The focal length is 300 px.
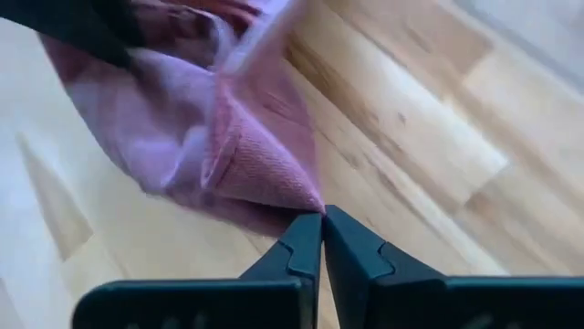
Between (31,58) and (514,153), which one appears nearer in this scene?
(514,153)

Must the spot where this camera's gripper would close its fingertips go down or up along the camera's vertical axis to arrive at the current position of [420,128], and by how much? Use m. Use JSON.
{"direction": "up", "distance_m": 0.040}

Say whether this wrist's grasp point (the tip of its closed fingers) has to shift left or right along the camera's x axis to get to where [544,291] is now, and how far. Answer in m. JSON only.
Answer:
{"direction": "right", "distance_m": 0.018}

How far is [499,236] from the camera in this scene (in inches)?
6.07

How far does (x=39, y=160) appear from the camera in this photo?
0.776 ft

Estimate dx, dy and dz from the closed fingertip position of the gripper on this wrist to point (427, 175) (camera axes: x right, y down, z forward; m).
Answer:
(0.064, -0.013, 0.058)

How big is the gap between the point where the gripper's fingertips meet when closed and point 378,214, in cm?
7.2

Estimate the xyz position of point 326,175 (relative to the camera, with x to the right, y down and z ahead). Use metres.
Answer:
(0.018, 0.006, 0.180)

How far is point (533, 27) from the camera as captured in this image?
165mm

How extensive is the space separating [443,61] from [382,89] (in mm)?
38

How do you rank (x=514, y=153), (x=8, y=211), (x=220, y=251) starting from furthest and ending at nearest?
(x=8, y=211), (x=220, y=251), (x=514, y=153)

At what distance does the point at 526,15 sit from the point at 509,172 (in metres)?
0.091

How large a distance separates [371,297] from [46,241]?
265 mm

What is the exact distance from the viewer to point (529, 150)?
0.157m

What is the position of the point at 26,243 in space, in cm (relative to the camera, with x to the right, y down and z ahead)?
(-20.9, 6.0, 22.6)

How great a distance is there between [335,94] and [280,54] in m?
0.046

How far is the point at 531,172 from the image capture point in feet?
0.508

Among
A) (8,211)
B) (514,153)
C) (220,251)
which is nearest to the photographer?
(514,153)

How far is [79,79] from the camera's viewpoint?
0.578ft

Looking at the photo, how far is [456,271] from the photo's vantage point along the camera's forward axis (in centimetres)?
15.7

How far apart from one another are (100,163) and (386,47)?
22.0 centimetres

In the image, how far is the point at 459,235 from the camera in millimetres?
159

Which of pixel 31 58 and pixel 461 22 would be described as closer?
pixel 461 22

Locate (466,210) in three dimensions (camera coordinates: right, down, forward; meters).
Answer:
(0.093, 0.024, 0.160)

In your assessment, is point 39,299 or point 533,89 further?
point 39,299

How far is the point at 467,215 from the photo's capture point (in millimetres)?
159

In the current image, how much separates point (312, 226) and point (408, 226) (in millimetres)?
101
